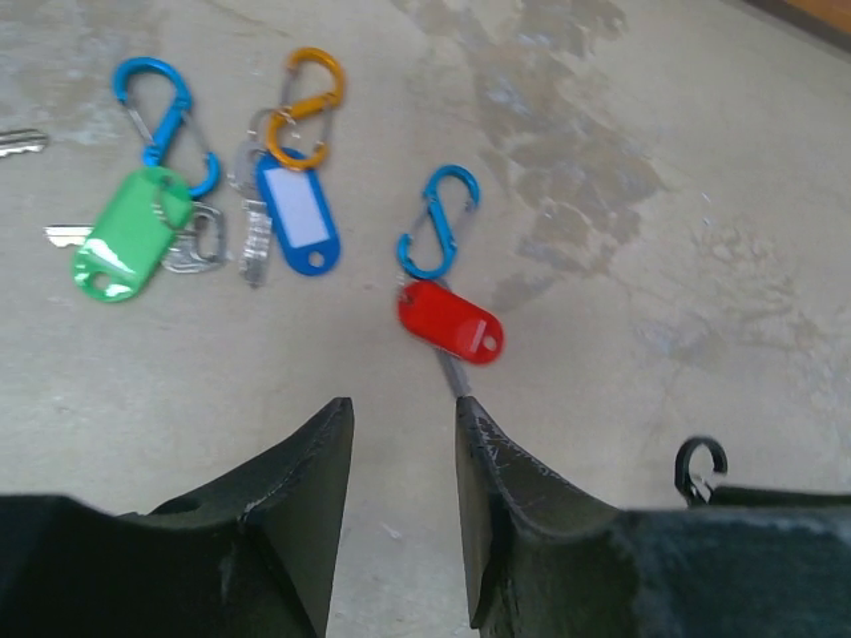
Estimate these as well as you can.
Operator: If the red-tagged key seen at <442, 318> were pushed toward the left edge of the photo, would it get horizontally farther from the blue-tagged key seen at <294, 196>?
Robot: no
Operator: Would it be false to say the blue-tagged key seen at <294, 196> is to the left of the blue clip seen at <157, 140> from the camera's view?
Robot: yes
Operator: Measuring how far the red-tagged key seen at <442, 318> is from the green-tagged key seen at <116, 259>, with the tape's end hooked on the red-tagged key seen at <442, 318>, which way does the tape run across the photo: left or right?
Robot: left
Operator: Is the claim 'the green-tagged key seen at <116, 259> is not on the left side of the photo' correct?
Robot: no
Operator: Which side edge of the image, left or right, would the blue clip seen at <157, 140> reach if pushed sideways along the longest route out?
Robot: right
